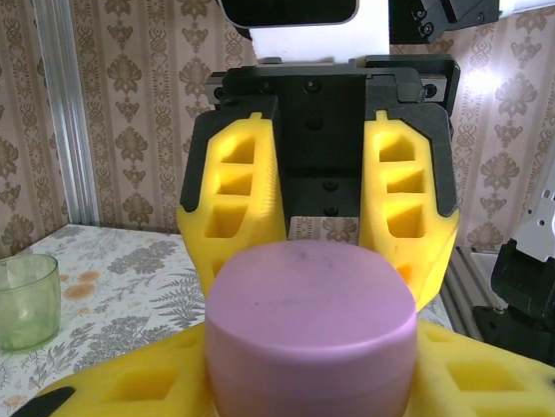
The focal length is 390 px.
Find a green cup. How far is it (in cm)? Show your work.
Location: (17, 302)
Endpoints: (20, 255), (20, 350)
Size in pixels = 350 − 255 = 95 px
Physical size ≈ 11.0 cm
Depth = focal length × physical size ÷ size in pixels = 390 × 11.0 ÷ 95 = 45.2 cm
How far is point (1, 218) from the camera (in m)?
0.64
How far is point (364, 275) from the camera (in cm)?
7.8
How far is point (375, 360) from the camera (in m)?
0.06
